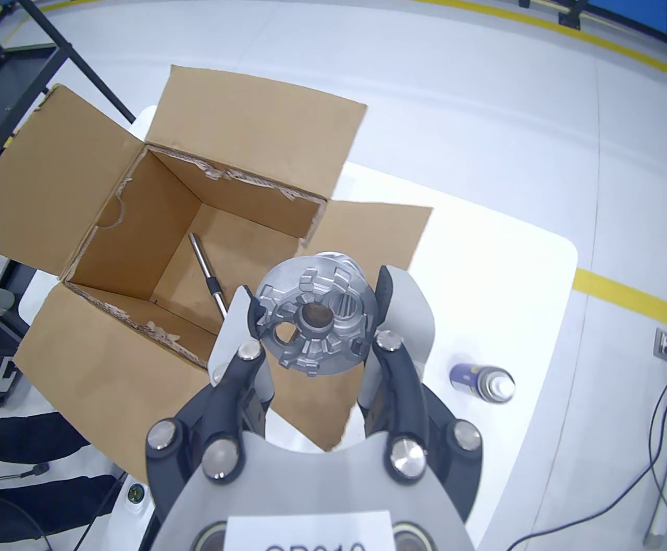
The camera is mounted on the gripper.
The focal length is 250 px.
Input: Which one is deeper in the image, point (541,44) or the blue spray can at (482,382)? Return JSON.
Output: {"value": "point (541,44)"}
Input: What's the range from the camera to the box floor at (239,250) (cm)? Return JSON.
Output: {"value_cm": 46.4}
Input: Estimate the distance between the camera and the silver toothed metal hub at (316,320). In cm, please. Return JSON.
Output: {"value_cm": 13.2}
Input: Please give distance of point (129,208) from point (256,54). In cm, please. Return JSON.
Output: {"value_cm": 163.3}
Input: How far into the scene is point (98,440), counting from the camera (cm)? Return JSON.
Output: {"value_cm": 24.8}
